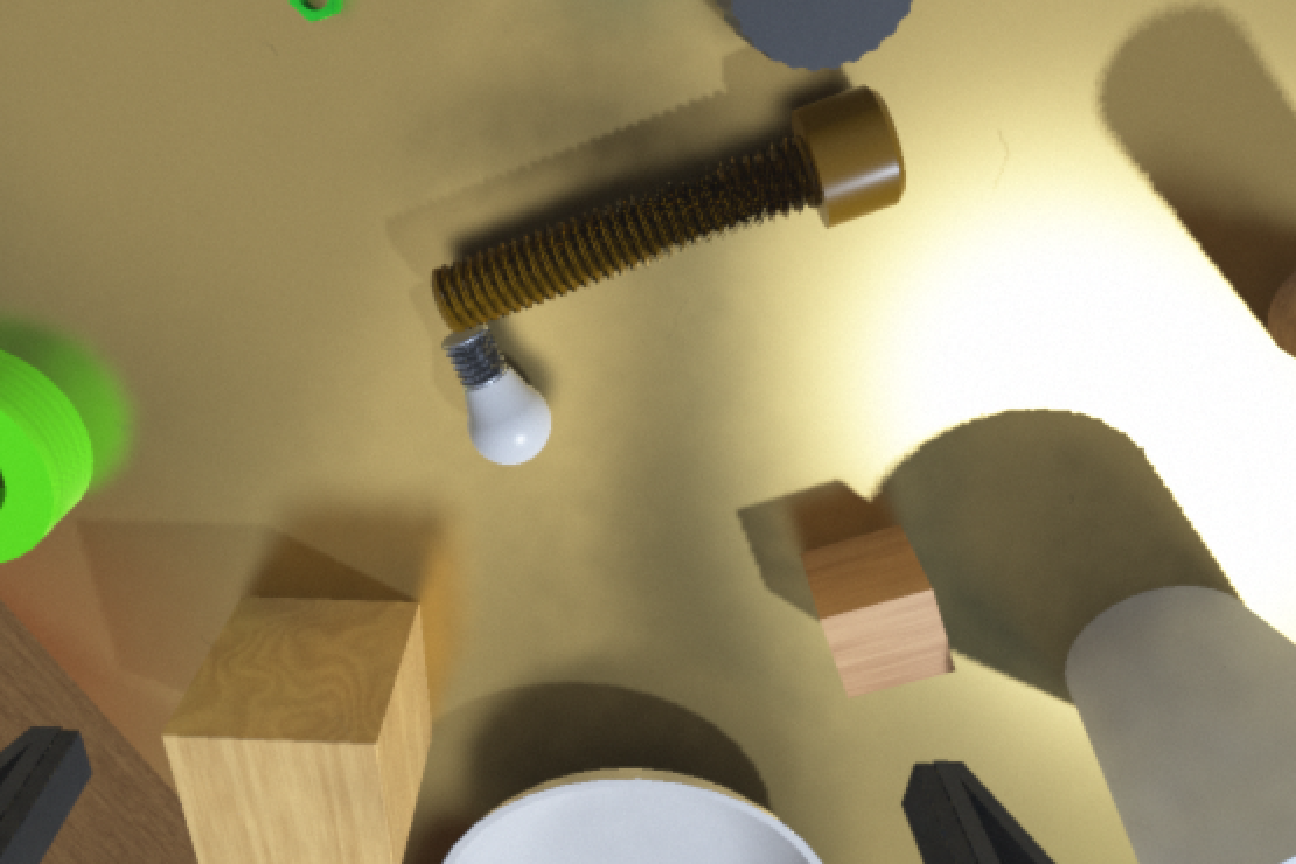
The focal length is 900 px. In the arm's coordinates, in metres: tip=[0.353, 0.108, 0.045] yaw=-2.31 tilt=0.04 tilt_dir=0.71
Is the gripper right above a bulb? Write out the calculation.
Bulb: pixel (496, 400)
Where the gripper would land: (563, 320)
Offset right in the picture ≈ -0.013 m
Offset up in the picture ≈ -0.014 m
Picture right, in the arm's axes = (cos(yaw), sin(yaw)) = (cos(-2.31), sin(-2.31)) = (-0.674, -0.739)
Picture up, in the arm's axes = (-sin(yaw), cos(yaw)) = (0.739, -0.674)
Move = offset right × picture right + offset up × picture up = -0.013 × (-0.674, -0.739) + (-0.014) × (0.739, -0.674) = (-0.002, 0.019) m
Goal = tip + move = (0.353, 0.108) + (-0.002, 0.019) = (0.351, 0.127) m
Distance to move = √((-0.002)² + 0.019²) = 0.019 m
Lined up (within 0.02 m)? 0.019 < 0.02, so yes
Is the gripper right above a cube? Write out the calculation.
Cube: pixel (876, 612)
Where the gripper would land: (563, 320)
Offset right in the picture ≈ 0.080 m
Offset up in the picture ≈ -0.061 m
Picture right, in the arm's axes = (cos(yaw), sin(yaw)) = (cos(-2.31), sin(-2.31)) = (-0.674, -0.739)
Picture up, in the arm's axes = (-sin(yaw), cos(yaw)) = (0.739, -0.674)
Move = offset right × picture right + offset up × picture up = 0.080 × (-0.674, -0.739) + (-0.061) × (0.739, -0.674) = (-0.099, -0.018) m
Goal = tip + move = (0.353, 0.108) + (-0.099, -0.018) = (0.254, 0.090) m
Distance to move = √((-0.099)² + (-0.018)²) = 0.101 m
Lined up (within 0.02 m)? 0.101 ≥ 0.02, so no
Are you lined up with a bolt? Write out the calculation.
Bolt: pixel (811, 169)
Where the gripper would land: (563, 320)
Offset right in the picture ≈ 0.049 m
Offset up in the picture ≈ 0.042 m
Picture right, in the arm's axes = (cos(yaw), sin(yaw)) = (cos(-2.31), sin(-2.31)) = (-0.674, -0.739)
Picture up, in the arm's axes = (-sin(yaw), cos(yaw)) = (0.739, -0.674)
Move = offset right × picture right + offset up × picture up = 0.049 × (-0.674, -0.739) + 0.042 × (0.739, -0.674) = (-0.002, -0.065) m
Goal = tip + move = (0.353, 0.108) + (-0.002, -0.065) = (0.351, 0.043) m
Distance to move = √((-0.002)² + (-0.065)²) = 0.065 m
Lined up (within 0.02 m)? 0.065 ≥ 0.02, so no
